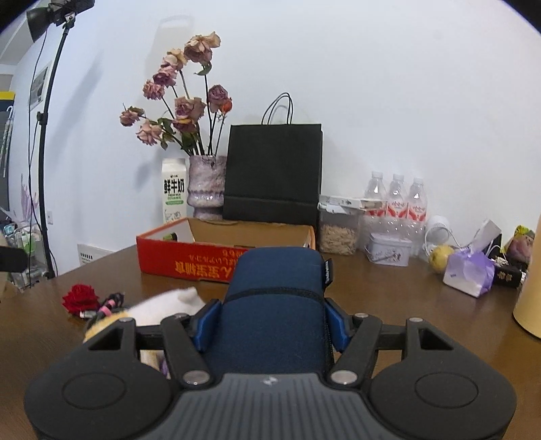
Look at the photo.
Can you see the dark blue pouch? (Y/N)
Y
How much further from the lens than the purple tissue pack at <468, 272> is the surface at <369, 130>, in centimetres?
~22.4 centimeters
